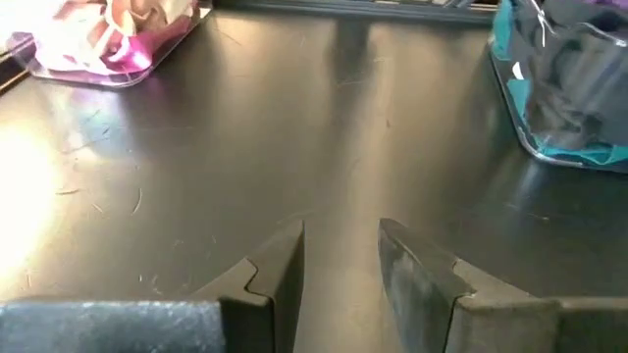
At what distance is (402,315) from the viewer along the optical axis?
0.085 m

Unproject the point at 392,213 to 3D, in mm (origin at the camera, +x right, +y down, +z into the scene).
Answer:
(57, 25, 236)

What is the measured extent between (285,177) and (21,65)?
356 millimetres

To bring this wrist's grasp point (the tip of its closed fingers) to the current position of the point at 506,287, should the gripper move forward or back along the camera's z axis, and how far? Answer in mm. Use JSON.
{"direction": "back", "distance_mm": 47}

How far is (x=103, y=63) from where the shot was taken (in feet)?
1.115

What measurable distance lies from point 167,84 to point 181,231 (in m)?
0.200

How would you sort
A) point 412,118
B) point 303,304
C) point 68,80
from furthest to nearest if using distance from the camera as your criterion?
point 68,80 > point 412,118 > point 303,304

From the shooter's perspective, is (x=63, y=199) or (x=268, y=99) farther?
(x=268, y=99)

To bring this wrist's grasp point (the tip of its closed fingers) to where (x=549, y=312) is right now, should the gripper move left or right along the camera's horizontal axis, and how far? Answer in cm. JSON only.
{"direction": "right", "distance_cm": 1.9}

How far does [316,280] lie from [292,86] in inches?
8.58

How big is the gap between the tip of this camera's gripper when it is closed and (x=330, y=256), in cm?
10.9

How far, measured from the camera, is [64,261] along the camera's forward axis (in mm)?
214

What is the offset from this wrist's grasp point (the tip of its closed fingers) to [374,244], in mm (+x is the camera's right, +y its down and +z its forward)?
(30, 26, 109)

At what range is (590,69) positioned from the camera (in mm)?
209

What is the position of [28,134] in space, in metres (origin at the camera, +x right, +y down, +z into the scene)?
(-0.274, -0.042, 0.300)

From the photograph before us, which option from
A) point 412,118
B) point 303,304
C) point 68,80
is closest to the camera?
point 303,304

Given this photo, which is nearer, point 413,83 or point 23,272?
point 23,272

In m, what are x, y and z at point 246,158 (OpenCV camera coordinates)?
(-0.060, -0.018, 0.274)

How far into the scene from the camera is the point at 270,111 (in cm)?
31.6

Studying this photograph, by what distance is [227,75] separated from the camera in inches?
14.16

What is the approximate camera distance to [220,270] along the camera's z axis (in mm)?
209

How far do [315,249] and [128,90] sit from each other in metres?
0.281

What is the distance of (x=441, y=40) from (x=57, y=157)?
0.439 metres

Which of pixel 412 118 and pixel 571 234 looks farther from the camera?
pixel 412 118

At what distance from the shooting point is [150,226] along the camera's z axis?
0.756 feet

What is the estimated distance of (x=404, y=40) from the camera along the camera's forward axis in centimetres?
40.6

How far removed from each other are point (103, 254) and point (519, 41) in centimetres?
37.9
